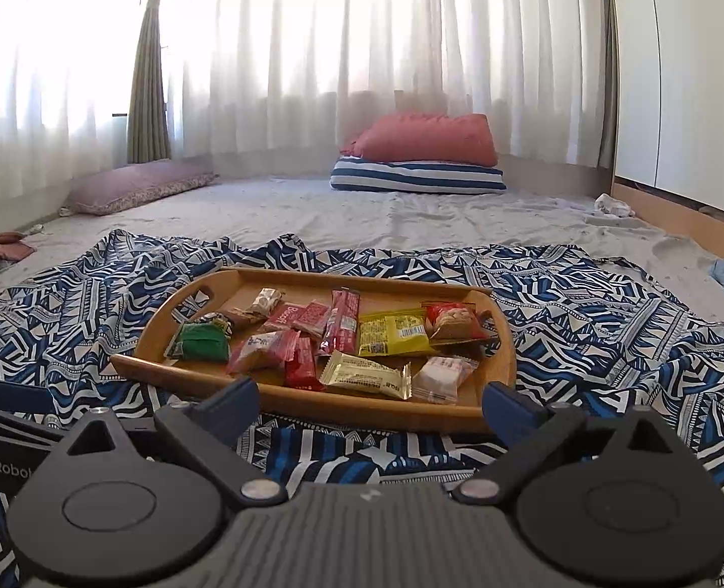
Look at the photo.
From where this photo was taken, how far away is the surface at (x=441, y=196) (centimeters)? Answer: 125.1
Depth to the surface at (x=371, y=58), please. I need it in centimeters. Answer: 145.1
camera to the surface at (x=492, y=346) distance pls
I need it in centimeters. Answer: 34.8
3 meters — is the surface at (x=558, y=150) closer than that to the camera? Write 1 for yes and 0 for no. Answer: 1
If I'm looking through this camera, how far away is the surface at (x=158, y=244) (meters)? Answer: 0.730
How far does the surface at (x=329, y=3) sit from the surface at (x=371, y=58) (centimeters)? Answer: 35.8
